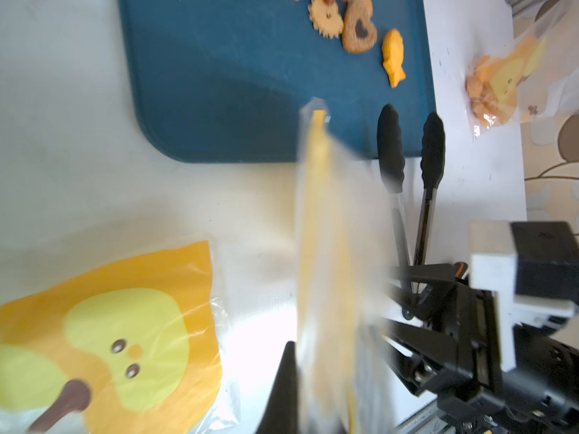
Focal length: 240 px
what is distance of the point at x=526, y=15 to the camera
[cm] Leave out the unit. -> 53.7
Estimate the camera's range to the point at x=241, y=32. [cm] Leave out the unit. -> 21.8
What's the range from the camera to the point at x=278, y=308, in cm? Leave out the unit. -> 23.0
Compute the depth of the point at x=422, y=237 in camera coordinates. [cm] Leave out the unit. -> 30.3
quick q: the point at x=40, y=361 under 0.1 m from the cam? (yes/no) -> No.
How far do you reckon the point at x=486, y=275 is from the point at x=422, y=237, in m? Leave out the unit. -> 0.164
